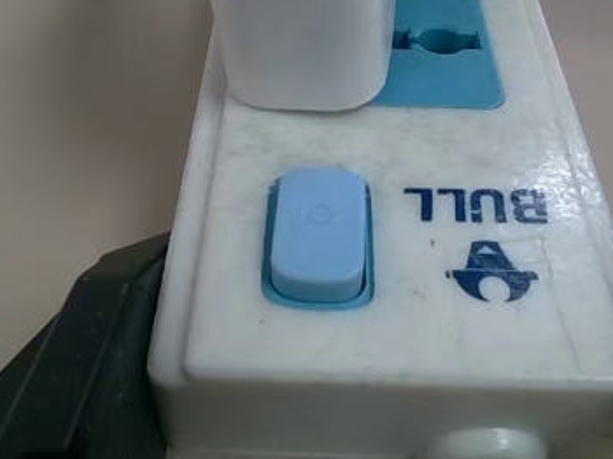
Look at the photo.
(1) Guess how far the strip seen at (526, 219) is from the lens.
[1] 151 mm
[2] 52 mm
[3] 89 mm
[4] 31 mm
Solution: 3
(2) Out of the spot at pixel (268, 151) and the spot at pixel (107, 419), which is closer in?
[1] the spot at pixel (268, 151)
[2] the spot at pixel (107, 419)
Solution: 2
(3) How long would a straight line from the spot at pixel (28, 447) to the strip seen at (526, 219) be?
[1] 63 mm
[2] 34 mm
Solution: 1
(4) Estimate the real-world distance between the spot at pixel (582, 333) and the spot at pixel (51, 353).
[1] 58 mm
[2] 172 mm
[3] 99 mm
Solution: 1
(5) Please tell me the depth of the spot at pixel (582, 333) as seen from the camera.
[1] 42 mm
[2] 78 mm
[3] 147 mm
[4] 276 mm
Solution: 2
